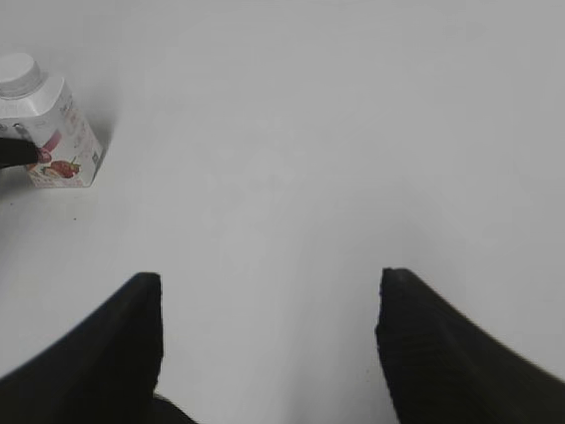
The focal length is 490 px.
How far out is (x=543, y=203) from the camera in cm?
41.1

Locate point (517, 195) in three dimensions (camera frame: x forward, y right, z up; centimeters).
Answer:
(41.6, 19.7, 1.4)

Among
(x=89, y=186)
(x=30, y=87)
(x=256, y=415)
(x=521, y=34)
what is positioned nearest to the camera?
(x=256, y=415)

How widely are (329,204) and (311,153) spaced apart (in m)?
0.059

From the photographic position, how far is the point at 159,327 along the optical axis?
0.117 m

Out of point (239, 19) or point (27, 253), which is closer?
point (27, 253)

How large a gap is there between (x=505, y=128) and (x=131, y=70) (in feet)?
1.259

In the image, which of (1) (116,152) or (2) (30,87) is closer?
(2) (30,87)

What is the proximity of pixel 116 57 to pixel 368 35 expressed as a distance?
0.920 ft

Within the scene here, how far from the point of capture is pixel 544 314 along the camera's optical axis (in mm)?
358

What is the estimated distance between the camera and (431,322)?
0.302 ft

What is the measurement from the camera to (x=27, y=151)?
0.399 meters

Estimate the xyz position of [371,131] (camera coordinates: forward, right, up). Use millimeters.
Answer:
(464, 85, 77)

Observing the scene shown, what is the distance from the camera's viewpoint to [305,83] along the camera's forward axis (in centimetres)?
50.5

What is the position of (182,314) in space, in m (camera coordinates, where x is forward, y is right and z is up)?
(0.373, -0.076, -0.078)

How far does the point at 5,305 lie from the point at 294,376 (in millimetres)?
230

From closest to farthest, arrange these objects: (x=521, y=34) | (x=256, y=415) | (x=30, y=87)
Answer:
(x=256, y=415) → (x=30, y=87) → (x=521, y=34)

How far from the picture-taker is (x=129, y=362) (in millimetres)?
96

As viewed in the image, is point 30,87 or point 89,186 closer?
point 30,87

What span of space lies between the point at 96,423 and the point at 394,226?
1.144 feet

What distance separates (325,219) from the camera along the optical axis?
412 millimetres

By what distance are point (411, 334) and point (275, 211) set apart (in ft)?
1.064

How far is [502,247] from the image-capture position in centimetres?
38.9
